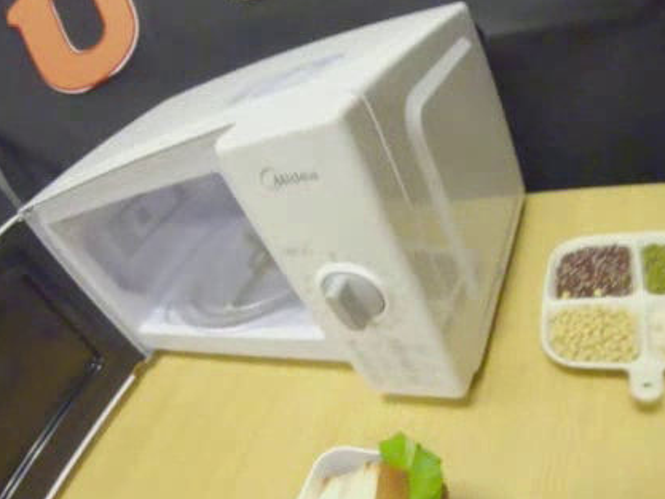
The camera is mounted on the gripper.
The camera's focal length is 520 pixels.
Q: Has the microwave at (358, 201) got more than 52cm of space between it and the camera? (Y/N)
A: N
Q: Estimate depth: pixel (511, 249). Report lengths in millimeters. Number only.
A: 488
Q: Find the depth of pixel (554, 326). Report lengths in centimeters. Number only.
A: 36.3
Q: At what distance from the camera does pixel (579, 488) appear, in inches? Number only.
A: 9.8
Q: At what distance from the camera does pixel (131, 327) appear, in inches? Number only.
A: 22.6
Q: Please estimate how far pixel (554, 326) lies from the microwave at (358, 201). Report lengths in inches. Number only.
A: 8.5
